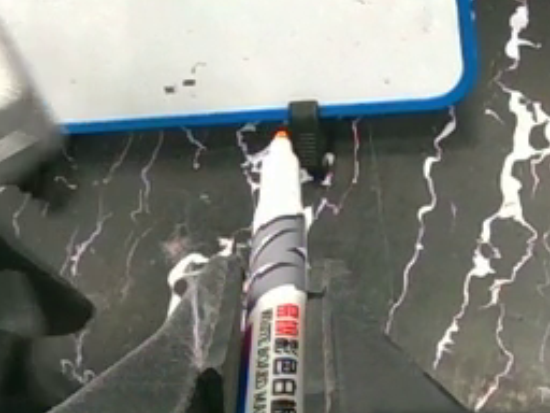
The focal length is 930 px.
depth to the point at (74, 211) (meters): 0.469
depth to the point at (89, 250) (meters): 0.458
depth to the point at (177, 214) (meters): 0.451
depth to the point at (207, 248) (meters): 0.430
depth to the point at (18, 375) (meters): 0.269
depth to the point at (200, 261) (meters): 0.437
